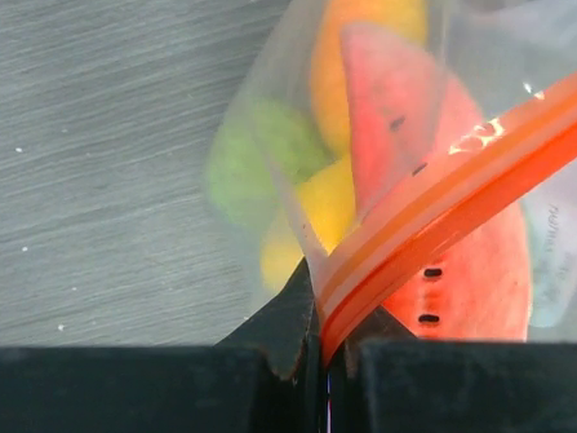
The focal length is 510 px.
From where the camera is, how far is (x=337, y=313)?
0.320ft

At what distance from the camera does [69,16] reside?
0.346 meters

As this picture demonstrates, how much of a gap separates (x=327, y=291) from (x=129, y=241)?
0.296 meters

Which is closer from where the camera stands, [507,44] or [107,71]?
[507,44]

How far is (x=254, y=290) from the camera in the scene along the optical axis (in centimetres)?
38.2

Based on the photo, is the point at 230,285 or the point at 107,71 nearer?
the point at 107,71

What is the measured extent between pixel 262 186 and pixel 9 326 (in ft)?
0.742

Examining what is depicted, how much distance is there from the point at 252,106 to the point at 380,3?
108mm

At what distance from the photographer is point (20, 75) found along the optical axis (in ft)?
1.175

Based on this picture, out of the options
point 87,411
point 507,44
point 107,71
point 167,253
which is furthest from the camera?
point 167,253

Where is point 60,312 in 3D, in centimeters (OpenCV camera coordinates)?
(-17.2, 7.2, 39.9)

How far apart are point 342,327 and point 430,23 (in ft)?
0.925

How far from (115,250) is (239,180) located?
10.7cm

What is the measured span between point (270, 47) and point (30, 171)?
193 millimetres

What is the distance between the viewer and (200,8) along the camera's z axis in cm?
33.8

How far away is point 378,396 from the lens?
0.035 metres

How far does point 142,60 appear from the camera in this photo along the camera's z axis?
349 mm

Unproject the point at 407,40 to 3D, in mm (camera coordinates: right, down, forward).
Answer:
(77, -113, 319)

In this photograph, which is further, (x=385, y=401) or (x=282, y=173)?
(x=282, y=173)

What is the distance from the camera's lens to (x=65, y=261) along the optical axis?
0.389 meters

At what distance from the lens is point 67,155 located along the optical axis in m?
0.369

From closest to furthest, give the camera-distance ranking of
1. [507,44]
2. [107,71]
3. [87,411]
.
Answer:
[87,411] < [507,44] < [107,71]

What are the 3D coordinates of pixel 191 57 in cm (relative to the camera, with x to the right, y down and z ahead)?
(-6.5, -10.7, 34.6)
